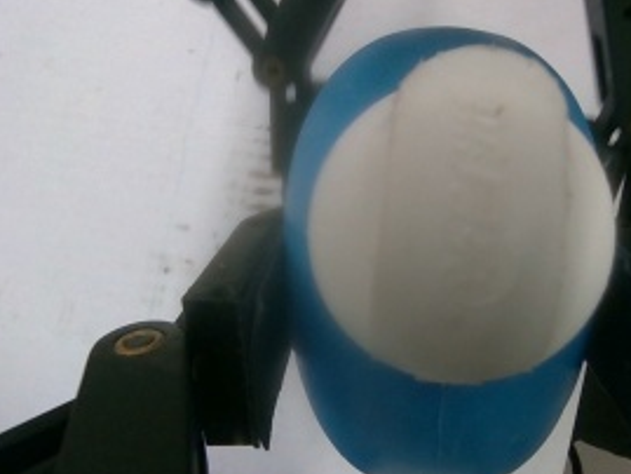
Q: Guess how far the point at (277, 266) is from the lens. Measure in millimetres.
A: 91 millimetres.
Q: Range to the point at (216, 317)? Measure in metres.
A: 0.075 metres.
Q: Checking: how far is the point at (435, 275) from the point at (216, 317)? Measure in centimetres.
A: 3.1 centimetres.
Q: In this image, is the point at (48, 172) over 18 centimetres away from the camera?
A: Yes.
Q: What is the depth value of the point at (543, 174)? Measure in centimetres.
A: 6.5 centimetres.
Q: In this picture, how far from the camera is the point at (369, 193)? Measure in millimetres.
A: 71 millimetres.
